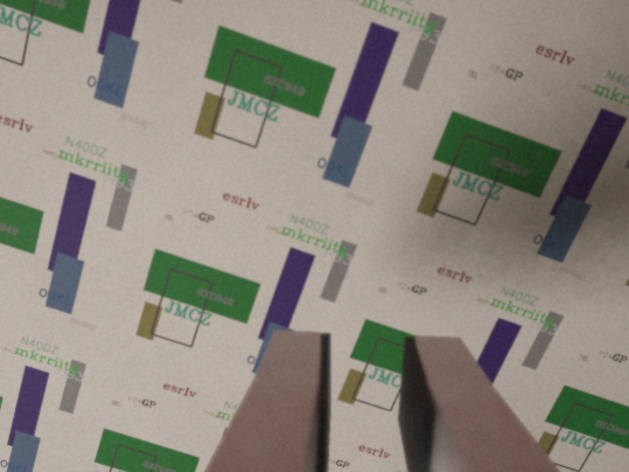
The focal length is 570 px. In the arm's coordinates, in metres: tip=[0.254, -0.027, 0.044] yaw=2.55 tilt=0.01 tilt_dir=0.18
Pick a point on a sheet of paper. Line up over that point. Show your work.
Sheet of paper: at (358, 191)
Going straight down, the gripper lands at: (358, 299)
Gap right in the image: about -0.002 m
Gap up in the image: about 0.031 m
Image right, in the arm's axes = (cos(yaw), sin(yaw)) = (cos(2.55), sin(2.55)) = (-0.830, 0.558)
Image up, in the arm's axes = (-sin(yaw), cos(yaw)) = (-0.558, -0.830)
Move = gap right * image right + gap up * image up = -0.002 * (-0.830, 0.558) + 0.031 * (-0.558, -0.830) = (-0.016, -0.027) m
New position = tip + move = (0.254, -0.027) + (-0.016, -0.027) = (0.238, -0.054) m
Length of the move = sqrt((-0.016)^2 + (-0.027)^2) = 0.031 m
Already lined up (within 0.02 m)? 0.031 >= 0.02, so no
